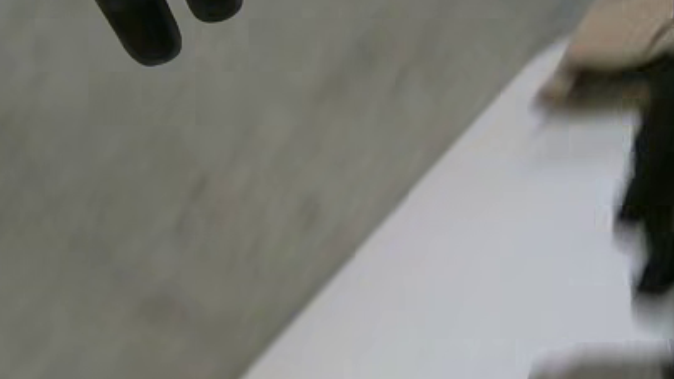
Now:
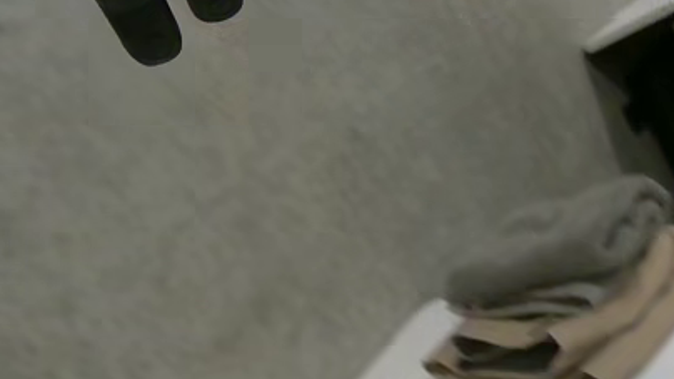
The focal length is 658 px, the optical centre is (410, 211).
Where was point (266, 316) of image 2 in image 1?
[371, 61]
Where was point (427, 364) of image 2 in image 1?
[540, 94]
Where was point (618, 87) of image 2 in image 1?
out of view
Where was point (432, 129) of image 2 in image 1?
out of view
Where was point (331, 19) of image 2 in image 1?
out of view
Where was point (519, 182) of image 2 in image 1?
out of view
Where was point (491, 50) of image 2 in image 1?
out of view
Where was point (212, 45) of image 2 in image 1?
out of view
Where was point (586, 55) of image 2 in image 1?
out of view
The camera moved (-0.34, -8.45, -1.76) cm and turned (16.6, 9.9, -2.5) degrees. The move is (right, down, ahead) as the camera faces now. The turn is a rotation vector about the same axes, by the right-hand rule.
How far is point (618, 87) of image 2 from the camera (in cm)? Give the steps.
In image 1: out of view, so can't triangulate
Depth by eye ≈ 181.9 cm
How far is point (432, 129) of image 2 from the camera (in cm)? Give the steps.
In image 1: out of view, so can't triangulate
Depth by eye ≈ 115.1 cm
